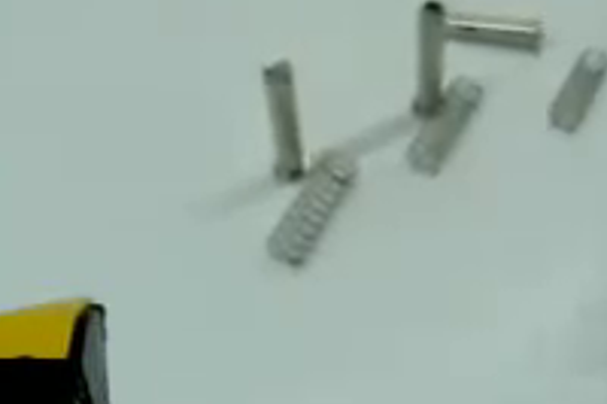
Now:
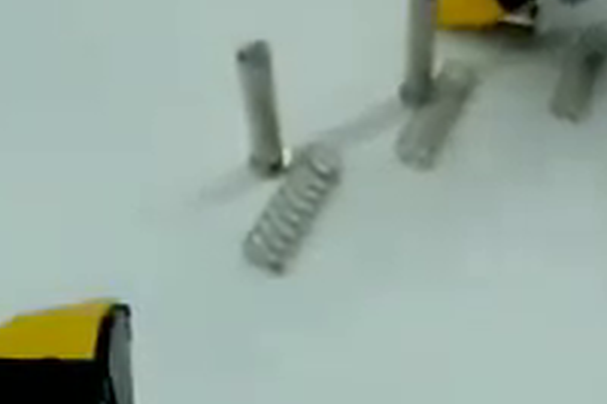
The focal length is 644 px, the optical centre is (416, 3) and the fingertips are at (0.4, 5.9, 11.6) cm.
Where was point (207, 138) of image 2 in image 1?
[229, 146]
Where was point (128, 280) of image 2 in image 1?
[141, 281]
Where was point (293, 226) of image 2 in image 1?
[313, 227]
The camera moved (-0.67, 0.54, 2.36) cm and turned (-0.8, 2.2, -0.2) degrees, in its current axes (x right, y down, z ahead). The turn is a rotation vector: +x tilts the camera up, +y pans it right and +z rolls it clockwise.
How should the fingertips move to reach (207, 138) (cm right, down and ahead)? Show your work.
Same point in image 1: (229, 146)
Lens distortion: too large to triangulate
Estimated depth ≈ 25.6 cm
Right of the camera ≈ -8.8 cm
Down from the camera ≈ 5.7 cm
Offset = (right, down, depth) - fingertips = (-8.8, 5.7, 25.6) - (0.4, 5.9, 11.6) = (-9.2, -0.2, 14.0) cm
Between the fingers? no
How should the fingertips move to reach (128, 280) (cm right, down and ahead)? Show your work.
Same point in image 1: (141, 281)
Lens distortion: too large to triangulate
Estimated depth ≈ 19.4 cm
Right of the camera ≈ -10.1 cm
Down from the camera ≈ 9.7 cm
Offset = (right, down, depth) - fingertips = (-10.1, 9.7, 19.4) - (0.4, 5.9, 11.6) = (-10.5, 3.8, 7.8) cm
Between the fingers? no
